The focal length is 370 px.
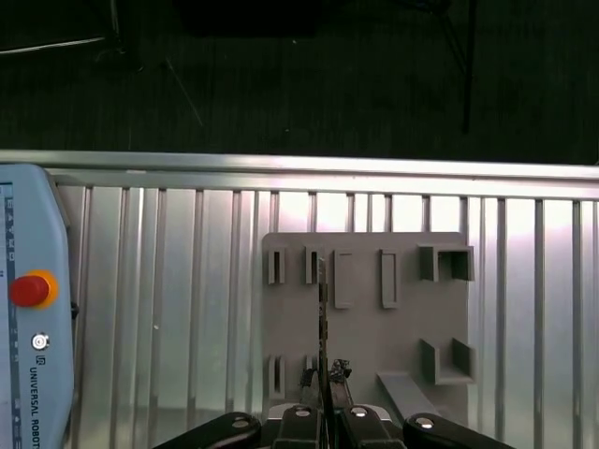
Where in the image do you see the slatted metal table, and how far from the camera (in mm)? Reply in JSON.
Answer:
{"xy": [168, 282], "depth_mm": 384}

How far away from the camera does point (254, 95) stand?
118.8 centimetres

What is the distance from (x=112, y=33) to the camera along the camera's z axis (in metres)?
1.10

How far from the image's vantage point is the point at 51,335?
1.136 ft

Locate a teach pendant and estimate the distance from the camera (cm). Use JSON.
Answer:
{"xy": [33, 308], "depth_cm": 34.8}

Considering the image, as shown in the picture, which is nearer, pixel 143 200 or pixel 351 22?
pixel 143 200

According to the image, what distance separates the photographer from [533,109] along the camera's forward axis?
1183mm

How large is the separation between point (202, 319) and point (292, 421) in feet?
0.97

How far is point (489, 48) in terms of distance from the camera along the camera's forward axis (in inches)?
47.10

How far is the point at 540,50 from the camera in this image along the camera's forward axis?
1.20 metres

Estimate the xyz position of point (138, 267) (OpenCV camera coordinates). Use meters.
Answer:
(-0.167, 0.041, 0.384)

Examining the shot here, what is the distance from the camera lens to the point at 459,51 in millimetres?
1118

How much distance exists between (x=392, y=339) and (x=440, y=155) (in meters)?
0.94

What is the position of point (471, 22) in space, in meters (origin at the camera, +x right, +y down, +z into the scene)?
(0.480, -0.576, 1.025)

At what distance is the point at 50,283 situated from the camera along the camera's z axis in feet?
1.14

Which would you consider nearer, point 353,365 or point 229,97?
point 353,365

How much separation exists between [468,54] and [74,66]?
1.24 meters

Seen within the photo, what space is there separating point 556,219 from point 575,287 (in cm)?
7.3

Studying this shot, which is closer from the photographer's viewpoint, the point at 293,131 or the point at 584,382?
the point at 584,382

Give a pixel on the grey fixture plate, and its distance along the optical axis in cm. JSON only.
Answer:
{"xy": [374, 346], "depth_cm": 37.4}
